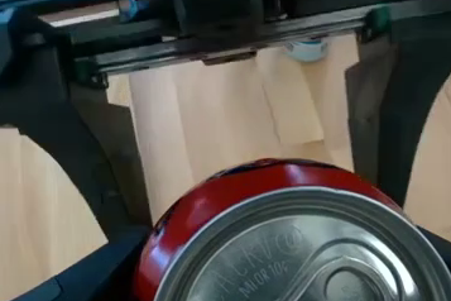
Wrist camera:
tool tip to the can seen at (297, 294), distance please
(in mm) 42 millimeters
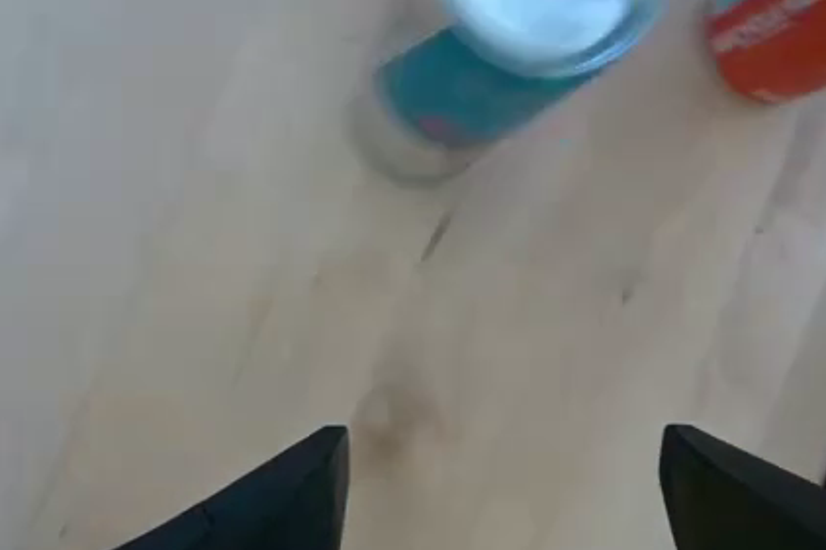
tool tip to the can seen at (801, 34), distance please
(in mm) 223 millimeters
